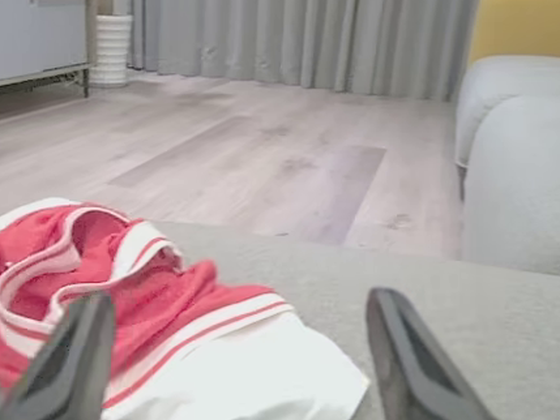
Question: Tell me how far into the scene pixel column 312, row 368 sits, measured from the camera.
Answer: Its depth is about 309 mm.

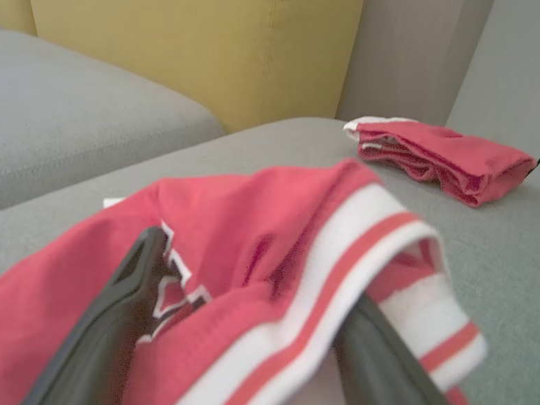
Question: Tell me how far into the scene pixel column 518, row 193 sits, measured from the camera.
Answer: Its depth is about 388 mm.

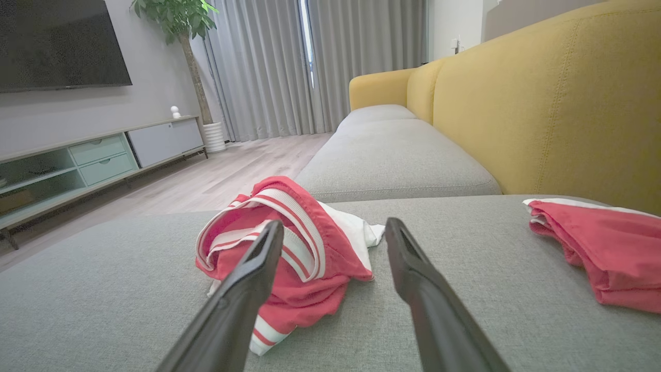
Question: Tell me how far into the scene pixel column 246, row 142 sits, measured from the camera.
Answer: Its depth is about 3775 mm.

